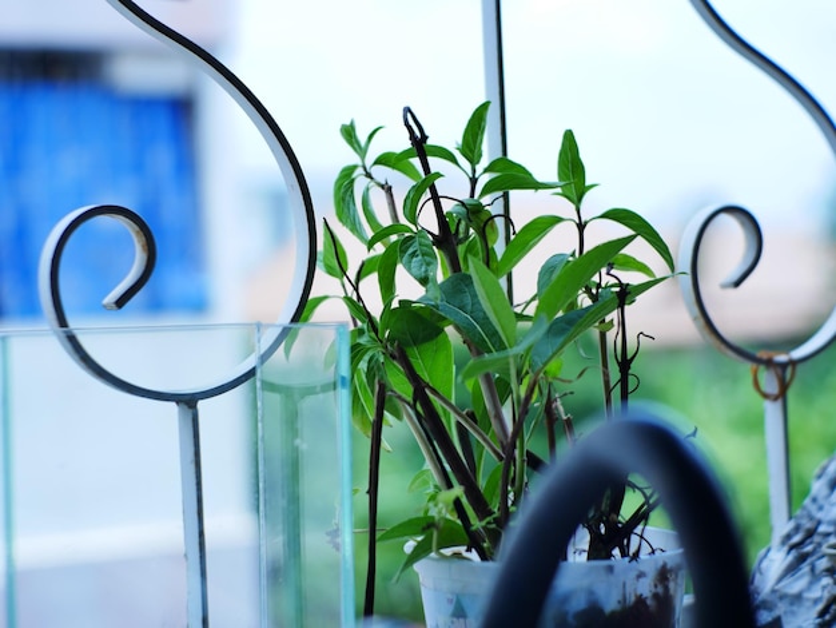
Query: The length of the plant stem at [374, 495] is what, in millimetres?
Result: ~138 mm
Query: Camera distance of the plant stem at [374, 495], in millimetres?
Result: ~882 mm
Query: The plant stem at [374, 495] width, in millimetres?
Result: ~5 mm
